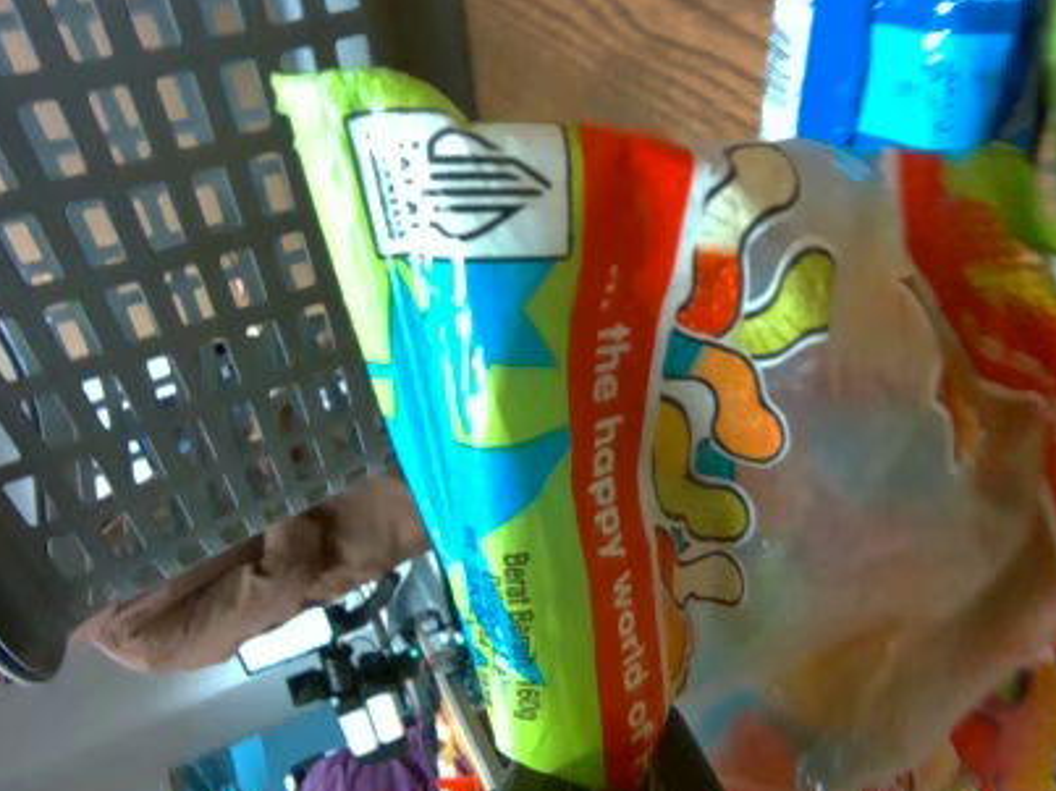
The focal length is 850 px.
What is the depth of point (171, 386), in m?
0.376
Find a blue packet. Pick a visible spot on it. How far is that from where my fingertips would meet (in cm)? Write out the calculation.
Where the fingertips would meet: pixel (608, 751), depth ≈ 9.5 cm
Blue packet: pixel (907, 58), depth ≈ 13.0 cm
Ahead = object depth - fingertip depth = 13.0 - 9.5 = 3.5 cm
Right of the fingertips ≈ 4.6 cm
Down from the fingertips ≈ -9.3 cm
Distance = sqrt(ahead^2 + right^2 + down^2) = sqrt(3.5^2 + 4.6^2 + (-9.3)^2) = 10.9 cm
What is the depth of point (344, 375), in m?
0.423
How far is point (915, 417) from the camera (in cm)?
10.8
